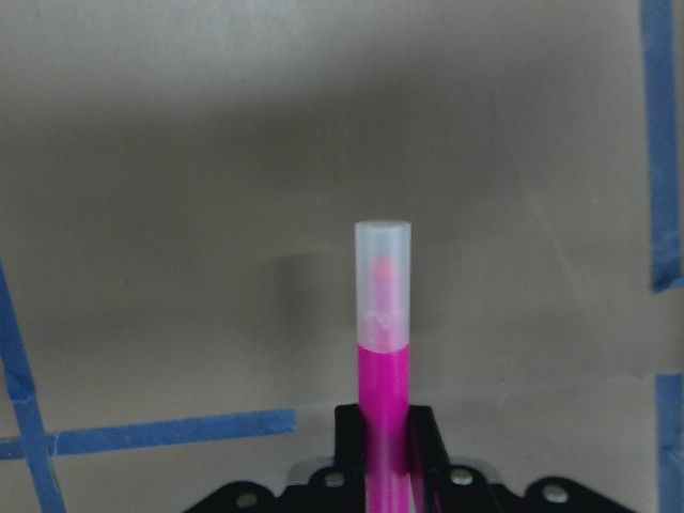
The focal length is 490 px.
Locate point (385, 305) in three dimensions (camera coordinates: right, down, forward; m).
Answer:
(0.011, 0.014, 0.138)

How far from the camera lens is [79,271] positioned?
177 mm

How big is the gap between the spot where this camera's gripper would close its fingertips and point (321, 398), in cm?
2.9

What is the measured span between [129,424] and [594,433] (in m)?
0.171

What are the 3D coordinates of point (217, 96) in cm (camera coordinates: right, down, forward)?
(-4.3, -5.3, 16.4)

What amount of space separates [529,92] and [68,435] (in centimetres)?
20.6

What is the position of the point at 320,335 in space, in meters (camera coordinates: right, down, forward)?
(-0.009, 0.028, 0.176)

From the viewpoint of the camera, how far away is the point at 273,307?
17.5 centimetres

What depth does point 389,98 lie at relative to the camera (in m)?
0.162

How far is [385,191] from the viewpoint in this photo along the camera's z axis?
0.167m

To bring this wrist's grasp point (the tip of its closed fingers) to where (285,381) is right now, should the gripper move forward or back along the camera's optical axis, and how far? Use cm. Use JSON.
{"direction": "forward", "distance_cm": 1.9}

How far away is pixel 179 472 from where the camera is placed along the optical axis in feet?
0.616

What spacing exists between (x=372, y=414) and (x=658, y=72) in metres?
0.140

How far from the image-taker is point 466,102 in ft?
0.528

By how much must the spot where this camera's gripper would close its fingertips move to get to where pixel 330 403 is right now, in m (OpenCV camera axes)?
(-0.018, -0.005, 0.019)

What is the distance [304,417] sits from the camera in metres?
0.181

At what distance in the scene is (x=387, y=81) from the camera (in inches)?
6.34

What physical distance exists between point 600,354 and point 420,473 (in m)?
0.084

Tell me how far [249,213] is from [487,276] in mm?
85

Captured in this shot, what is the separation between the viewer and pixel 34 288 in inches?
7.03

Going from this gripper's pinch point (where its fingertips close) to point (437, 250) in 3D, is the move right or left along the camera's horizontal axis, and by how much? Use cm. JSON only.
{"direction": "right", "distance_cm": 1.9}

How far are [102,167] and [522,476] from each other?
186 millimetres
